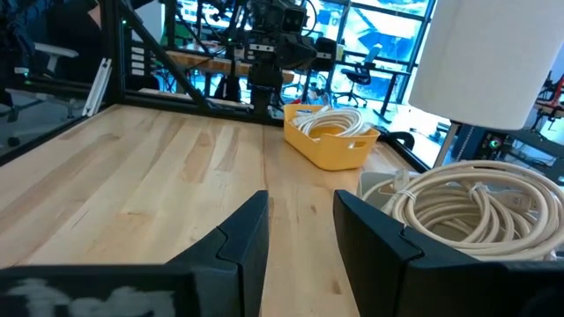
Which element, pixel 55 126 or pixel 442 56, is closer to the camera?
pixel 442 56

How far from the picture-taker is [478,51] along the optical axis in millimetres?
339

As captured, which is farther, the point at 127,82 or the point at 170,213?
the point at 127,82

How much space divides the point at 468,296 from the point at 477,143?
3.379m

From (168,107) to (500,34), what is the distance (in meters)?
0.675

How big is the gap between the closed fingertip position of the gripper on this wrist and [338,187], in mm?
419

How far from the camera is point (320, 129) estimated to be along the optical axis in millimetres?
688

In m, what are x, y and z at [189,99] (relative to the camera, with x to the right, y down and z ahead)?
(-0.245, -0.159, 0.776)

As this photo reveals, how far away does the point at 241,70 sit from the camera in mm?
1741

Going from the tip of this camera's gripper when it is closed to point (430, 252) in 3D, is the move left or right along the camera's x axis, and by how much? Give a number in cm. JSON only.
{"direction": "right", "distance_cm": 2.3}

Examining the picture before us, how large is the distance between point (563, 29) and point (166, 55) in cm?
69.4

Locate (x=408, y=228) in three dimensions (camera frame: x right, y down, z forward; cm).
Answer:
(3.4, 1.9, 7.6)

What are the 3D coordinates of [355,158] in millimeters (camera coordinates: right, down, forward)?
(151, 3, 574)

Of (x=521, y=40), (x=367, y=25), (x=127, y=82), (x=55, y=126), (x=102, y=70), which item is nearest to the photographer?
(x=521, y=40)

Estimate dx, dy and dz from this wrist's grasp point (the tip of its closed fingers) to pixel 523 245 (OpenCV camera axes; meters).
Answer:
(0.184, 0.052, 0.117)

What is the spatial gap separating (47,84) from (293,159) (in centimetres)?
63.9

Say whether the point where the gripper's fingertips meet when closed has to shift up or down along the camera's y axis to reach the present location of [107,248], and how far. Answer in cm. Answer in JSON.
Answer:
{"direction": "down", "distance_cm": 7.7}

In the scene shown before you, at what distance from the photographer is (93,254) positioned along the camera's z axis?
288mm

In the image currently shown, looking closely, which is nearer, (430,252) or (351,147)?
(430,252)

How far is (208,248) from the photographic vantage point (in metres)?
0.064

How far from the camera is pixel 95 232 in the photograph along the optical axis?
0.317 metres

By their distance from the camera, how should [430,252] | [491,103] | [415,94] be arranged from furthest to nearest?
[415,94] > [491,103] > [430,252]

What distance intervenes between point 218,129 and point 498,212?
1.805 feet

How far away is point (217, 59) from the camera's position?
1716 mm

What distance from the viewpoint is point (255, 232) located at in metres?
0.074

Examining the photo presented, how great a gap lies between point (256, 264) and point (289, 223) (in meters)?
0.323

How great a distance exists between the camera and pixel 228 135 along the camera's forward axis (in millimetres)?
653
